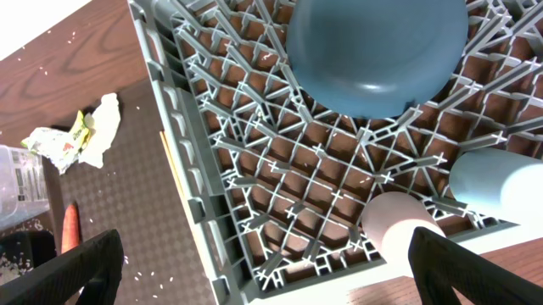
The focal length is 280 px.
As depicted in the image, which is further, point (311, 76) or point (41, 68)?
point (41, 68)

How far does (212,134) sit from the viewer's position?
0.41 metres

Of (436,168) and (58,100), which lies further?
(58,100)

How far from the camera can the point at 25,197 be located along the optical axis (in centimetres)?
44.8

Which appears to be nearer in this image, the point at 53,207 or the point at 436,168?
the point at 436,168

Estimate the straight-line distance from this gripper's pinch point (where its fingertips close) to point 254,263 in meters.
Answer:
0.32

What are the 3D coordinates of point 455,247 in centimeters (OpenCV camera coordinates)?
(5.2, 2.7, 7.5)

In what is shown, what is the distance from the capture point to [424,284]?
0.09 m

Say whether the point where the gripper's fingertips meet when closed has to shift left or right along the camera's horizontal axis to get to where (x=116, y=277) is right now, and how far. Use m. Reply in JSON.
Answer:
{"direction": "left", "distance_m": 0.048}

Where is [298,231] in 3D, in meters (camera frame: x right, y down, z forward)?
(0.040, 0.109, 0.371)

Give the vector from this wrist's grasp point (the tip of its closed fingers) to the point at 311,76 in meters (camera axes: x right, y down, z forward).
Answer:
(0.048, -0.117, 0.211)

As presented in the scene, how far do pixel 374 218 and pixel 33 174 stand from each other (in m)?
0.56

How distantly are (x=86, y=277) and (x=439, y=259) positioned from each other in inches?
3.75

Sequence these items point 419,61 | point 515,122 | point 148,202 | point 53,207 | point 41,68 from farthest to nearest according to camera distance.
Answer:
point 41,68 > point 53,207 > point 148,202 > point 515,122 > point 419,61

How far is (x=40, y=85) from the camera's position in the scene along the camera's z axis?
541 millimetres

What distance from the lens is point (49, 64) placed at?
54.0 centimetres

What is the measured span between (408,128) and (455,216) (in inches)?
4.72

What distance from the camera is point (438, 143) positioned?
336 millimetres

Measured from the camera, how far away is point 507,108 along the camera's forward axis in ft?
1.06

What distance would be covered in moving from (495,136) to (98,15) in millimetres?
645

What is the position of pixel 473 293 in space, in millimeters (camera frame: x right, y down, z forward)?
(49, 34, 66)

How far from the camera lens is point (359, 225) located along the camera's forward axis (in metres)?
0.35

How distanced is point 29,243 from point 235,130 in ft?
1.30

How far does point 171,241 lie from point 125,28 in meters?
0.39

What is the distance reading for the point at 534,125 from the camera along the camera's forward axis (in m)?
0.28

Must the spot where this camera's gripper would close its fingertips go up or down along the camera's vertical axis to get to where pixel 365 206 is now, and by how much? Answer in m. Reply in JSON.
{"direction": "down", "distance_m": 0.034}

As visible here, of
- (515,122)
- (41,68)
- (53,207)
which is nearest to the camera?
(515,122)
